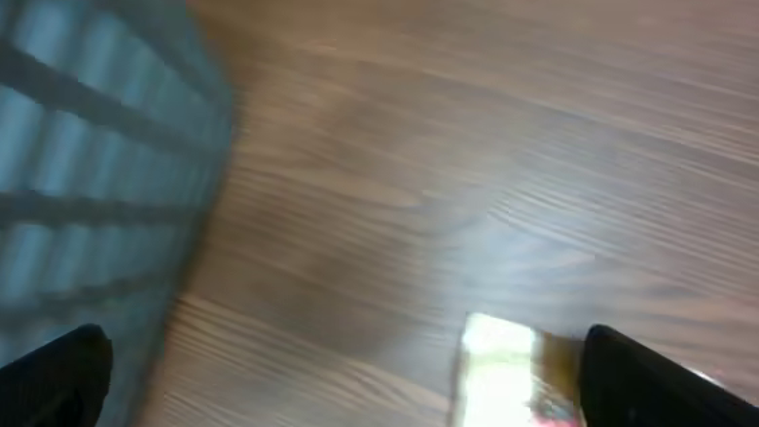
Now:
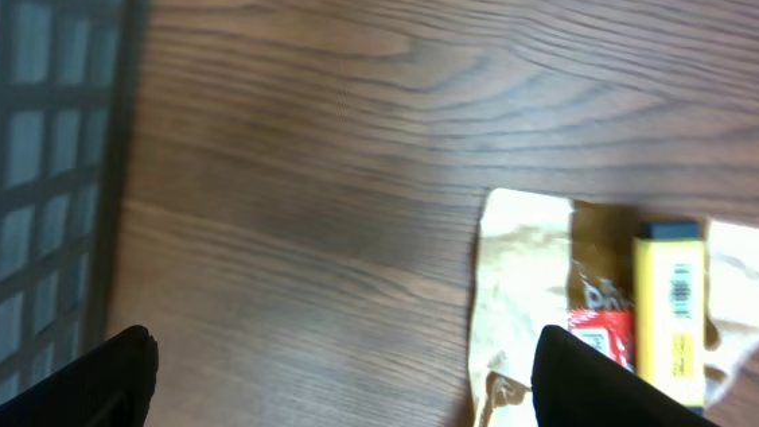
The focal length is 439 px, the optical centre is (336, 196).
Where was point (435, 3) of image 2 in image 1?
[438, 175]
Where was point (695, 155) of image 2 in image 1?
[626, 304]
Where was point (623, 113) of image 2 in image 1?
[572, 267]
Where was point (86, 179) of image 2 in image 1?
[172, 276]
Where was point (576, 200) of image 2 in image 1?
[537, 329]
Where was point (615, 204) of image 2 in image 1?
[566, 335]
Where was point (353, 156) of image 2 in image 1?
[369, 279]
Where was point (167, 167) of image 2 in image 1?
[222, 271]
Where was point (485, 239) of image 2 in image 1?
[465, 354]
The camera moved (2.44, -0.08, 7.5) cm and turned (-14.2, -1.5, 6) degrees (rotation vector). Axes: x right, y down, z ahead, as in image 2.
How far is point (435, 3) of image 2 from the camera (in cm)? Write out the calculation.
Match in image 1: (438, 175)
Lens distortion: small
Without the rotation = (438, 175) rotated by (14.2, 1.5, -6) degrees = (447, 50)
Shift in y = 50 - 3 = 47 px
Pixels from centre = 50 - 196 = -146 px
Depth = (focal length * move down - pixels from centre * move ahead) / shift = (439 * (-0.08) - (-146) * 7.5) / 47 = (-35.12 - (-1095)) / 47 = 1059.88 / 47 = 22.6 cm
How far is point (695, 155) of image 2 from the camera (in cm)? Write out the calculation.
Match in image 1: (626, 304)
Lens distortion: small
Without the rotation = (626, 304) rotated by (14.2, 1.5, -6) degrees = (640, 163)
Shift in x = 640 - 695 = -55 px
Pixels from centre = 640 - 336 = 304 px
Depth = (focal length * move right - pixels from centre * move ahead) / shift = (439 * 2.44 - 304 * 7.5) / (-55) = (1071.16 - 2280) / (-55) = -1208.84 / (-55) = 22.0 cm
